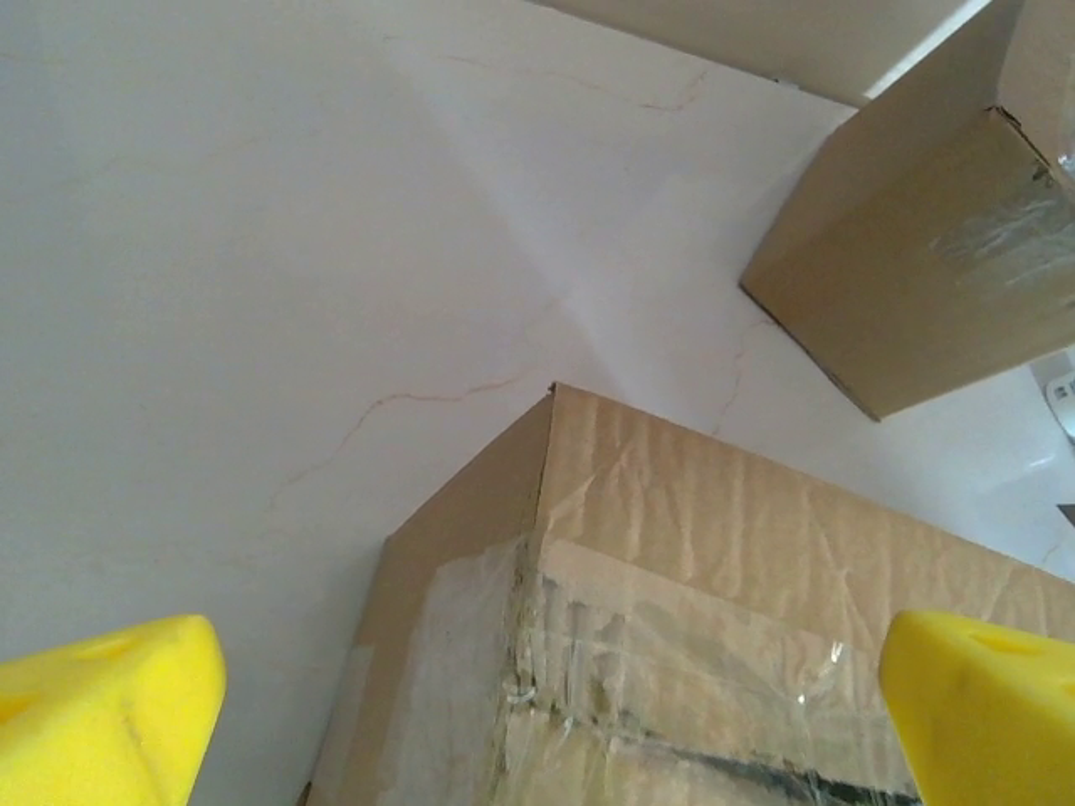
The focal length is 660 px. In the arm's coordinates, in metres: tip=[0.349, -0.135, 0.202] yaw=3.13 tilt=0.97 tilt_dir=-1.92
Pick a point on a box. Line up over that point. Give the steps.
Box: at (916, 259)
Where the gripper would land: (494, 659)
Offset right in the picture ≈ 0.258 m
Offset up in the picture ≈ 0.207 m
Picture right, in the arm's axes = (cos(yaw), sin(yaw)) = (cos(3.13), sin(3.13)) = (-1.000, 0.012)
Picture up, in the arm's axes = (-sin(yaw), cos(yaw)) = (-0.012, -1.000)
Move = offset right × picture right + offset up × picture up = 0.258 × (-1.000, 0.012) + 0.207 × (-0.012, -1.000) = (-0.260, -0.204) m
New position = tip + move = (0.349, -0.135) + (-0.260, -0.204) = (0.089, -0.339) m
Distance to move = √((-0.260)² + (-0.204)²) = 0.330 m
Lined up before moving (within 0.02 m)? 0.330 ≥ 0.02, so no
